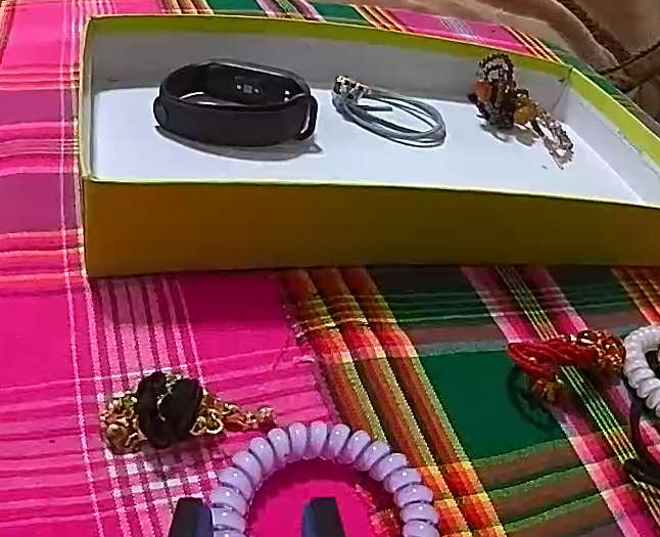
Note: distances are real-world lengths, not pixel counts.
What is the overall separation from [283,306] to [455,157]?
0.451 ft

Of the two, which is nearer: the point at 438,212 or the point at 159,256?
the point at 159,256

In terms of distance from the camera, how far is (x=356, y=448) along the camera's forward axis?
0.147 metres

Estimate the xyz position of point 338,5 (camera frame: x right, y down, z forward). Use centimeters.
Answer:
(1.0, -20.0, 44.8)

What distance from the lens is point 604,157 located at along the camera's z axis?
0.340 meters

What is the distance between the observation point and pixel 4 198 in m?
0.199

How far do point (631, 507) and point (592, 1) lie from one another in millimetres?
893

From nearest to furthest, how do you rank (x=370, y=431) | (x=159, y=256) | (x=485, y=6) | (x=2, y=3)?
(x=370, y=431), (x=159, y=256), (x=2, y=3), (x=485, y=6)

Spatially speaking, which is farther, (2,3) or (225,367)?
(2,3)

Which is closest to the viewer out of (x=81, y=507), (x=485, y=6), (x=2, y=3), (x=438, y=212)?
(x=81, y=507)

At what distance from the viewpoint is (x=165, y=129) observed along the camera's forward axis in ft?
0.825

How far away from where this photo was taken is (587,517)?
15.3 cm

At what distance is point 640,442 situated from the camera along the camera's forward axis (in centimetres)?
17.7

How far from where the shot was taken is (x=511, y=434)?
0.558 feet

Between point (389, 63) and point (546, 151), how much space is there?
95 millimetres

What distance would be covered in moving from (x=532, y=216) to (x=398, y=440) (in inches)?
3.94

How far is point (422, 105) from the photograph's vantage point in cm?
31.0

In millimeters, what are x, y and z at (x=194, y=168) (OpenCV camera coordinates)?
(-51, -39, 233)

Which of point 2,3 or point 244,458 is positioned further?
point 2,3

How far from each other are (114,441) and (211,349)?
0.040 metres

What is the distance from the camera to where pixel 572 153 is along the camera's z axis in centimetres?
33.1

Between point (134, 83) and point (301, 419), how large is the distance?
198 mm

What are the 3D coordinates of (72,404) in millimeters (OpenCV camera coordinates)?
(-64, 33, 144)
